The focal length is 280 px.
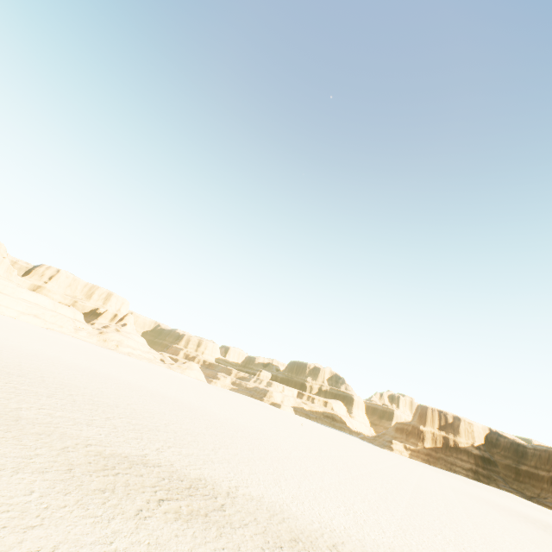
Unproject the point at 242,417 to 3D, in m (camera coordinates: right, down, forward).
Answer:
(-3.95, 16.88, 32.84)

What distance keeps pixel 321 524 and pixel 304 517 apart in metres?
0.61

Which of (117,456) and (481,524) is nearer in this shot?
(117,456)

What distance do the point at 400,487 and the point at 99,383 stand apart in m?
25.8

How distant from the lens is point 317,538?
8211mm

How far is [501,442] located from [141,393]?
3807 inches

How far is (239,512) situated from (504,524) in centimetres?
2851

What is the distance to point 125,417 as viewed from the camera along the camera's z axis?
561 inches

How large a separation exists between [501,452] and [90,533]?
103488mm

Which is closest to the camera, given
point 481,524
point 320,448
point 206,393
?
point 481,524

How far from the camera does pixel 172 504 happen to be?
7211 mm

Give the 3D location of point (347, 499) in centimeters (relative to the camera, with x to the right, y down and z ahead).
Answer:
(349, 1097, 1352)

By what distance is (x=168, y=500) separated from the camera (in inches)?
288

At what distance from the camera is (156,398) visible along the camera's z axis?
24375mm

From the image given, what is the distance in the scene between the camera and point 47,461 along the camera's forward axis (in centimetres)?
711

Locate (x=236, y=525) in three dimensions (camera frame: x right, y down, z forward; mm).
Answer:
(-1036, 6591, 7285)

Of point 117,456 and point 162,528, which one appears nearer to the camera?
point 162,528

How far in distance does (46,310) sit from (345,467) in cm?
8982

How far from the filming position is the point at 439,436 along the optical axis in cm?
7556

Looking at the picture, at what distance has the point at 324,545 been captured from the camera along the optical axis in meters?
7.93

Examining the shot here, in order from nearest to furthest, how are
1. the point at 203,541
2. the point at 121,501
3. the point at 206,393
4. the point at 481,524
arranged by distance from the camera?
the point at 203,541
the point at 121,501
the point at 481,524
the point at 206,393

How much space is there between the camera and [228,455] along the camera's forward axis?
1388 centimetres
